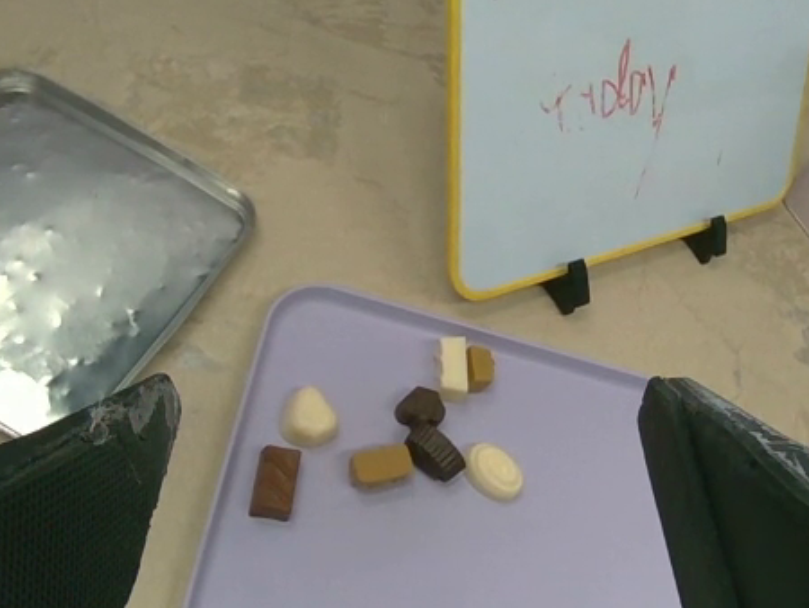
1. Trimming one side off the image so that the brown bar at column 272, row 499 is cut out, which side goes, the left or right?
left
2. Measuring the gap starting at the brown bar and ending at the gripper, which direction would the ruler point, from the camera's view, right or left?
right
